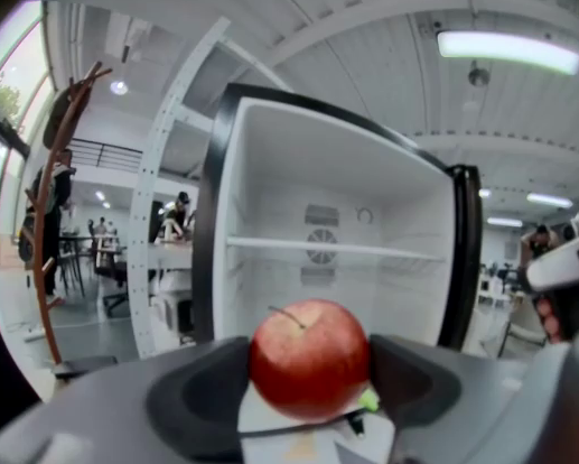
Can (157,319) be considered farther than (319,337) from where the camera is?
Yes

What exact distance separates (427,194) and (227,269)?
38.8 cm

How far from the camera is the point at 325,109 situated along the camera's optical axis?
0.611ft

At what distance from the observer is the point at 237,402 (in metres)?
0.056

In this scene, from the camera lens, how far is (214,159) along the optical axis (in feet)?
0.521

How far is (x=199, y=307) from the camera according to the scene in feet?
0.478

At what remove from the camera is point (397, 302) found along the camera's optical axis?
0.329 meters

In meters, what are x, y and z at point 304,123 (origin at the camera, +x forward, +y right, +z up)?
(0.195, 0.015, 0.135)

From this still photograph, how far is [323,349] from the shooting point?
6.4cm

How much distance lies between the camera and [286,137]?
222 mm

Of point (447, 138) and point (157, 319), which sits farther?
point (447, 138)

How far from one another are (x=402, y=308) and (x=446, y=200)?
10.00 inches

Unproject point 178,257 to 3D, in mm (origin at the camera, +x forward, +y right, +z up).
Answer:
(433, -312, -63)

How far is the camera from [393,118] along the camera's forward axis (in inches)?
72.41

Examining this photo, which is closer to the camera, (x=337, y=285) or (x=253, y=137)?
(x=253, y=137)

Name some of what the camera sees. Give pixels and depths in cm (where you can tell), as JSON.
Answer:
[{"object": "apple", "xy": [309, 358], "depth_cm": 6.3}, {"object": "bare white shelf", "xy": [330, 248], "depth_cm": 18.0}, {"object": "wooden coat stand", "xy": [40, 216]}]

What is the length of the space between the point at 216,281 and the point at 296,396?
0.399 ft

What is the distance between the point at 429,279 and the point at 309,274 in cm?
26.0
